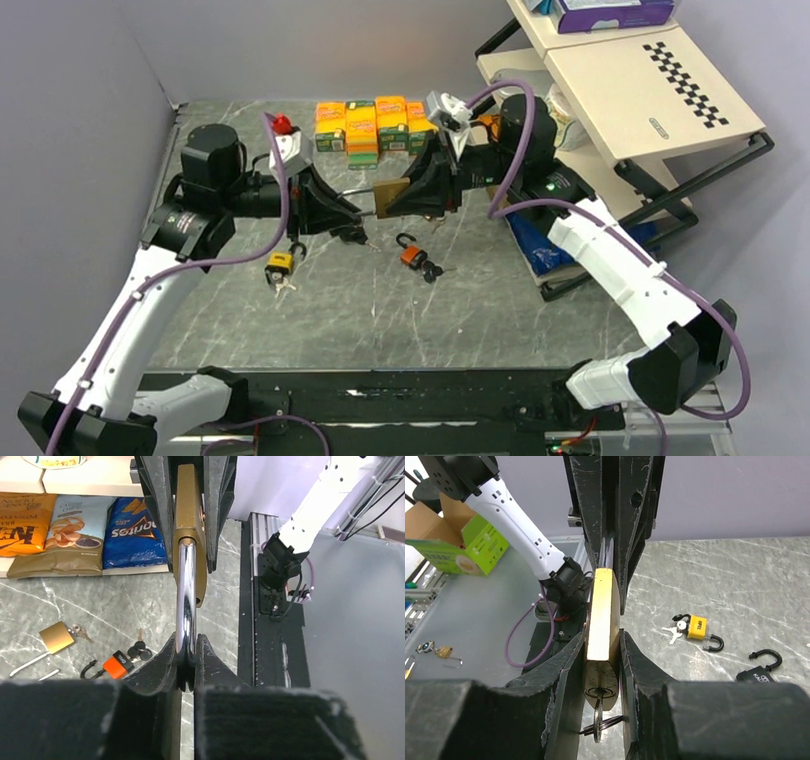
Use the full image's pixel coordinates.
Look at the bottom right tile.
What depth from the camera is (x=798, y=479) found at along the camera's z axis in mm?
582

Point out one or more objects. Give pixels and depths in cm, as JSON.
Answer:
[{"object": "key", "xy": [599, 706], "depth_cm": 11.1}]

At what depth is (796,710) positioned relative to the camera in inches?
1.22

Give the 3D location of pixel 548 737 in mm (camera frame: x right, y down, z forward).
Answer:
(-17, 35, 67)

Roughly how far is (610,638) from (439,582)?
0.909 m

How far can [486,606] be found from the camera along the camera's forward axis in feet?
2.295

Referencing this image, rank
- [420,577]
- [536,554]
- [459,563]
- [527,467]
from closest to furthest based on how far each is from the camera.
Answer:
[536,554]
[527,467]
[459,563]
[420,577]

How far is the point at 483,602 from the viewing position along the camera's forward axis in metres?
0.713

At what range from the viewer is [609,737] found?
17.74 inches

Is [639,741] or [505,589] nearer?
[639,741]

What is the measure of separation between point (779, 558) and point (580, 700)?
69.0 centimetres

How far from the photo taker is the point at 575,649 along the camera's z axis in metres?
0.113

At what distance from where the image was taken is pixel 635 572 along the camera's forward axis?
2.239 ft

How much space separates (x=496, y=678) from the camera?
1.831 feet

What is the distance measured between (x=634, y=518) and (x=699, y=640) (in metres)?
0.424

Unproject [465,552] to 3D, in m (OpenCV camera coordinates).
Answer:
(-0.413, -0.152, 0.694)

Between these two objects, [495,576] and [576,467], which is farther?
[495,576]

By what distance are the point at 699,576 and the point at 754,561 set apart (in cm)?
14.6
